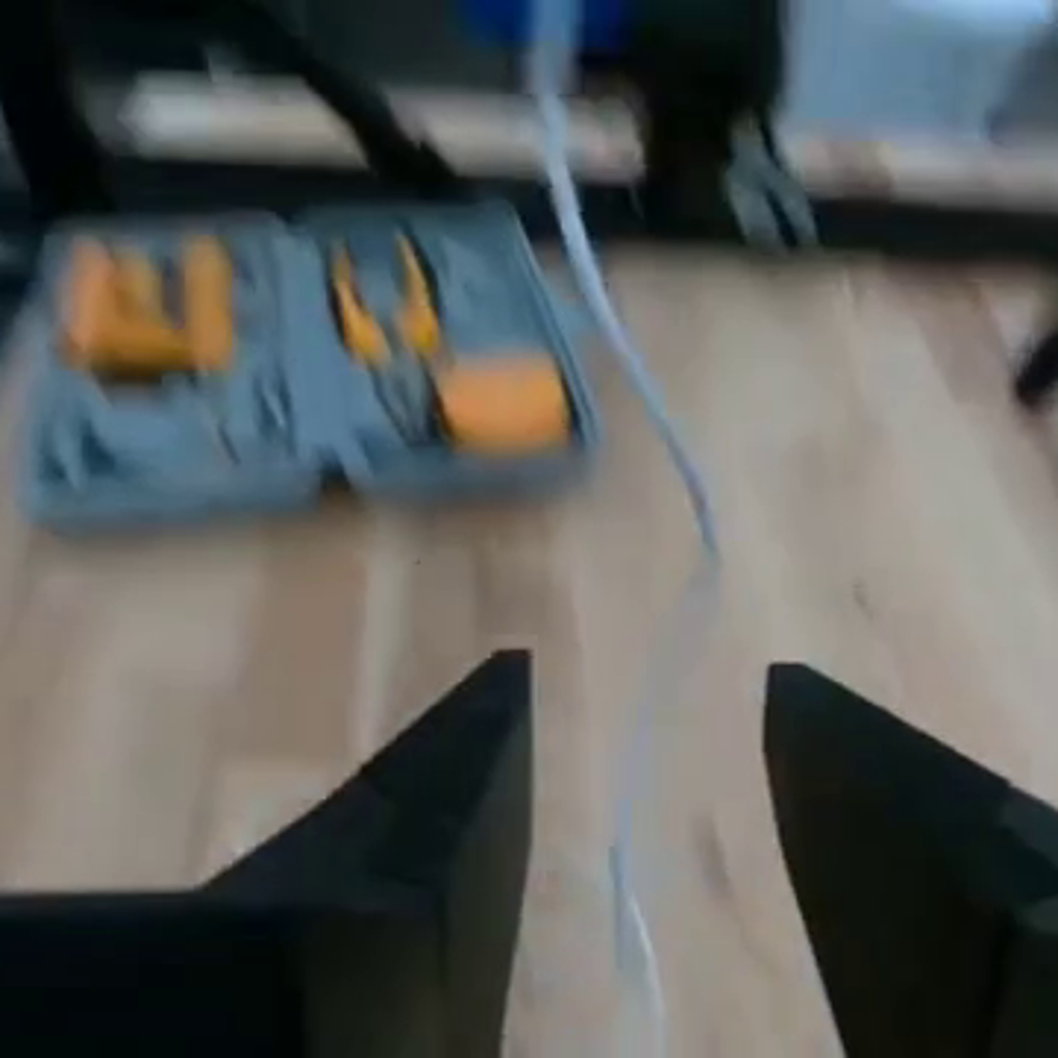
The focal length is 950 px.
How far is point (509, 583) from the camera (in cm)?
40.1
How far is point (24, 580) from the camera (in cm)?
37.8
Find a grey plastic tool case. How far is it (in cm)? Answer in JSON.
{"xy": [224, 442], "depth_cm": 41.4}
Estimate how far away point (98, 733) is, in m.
0.337
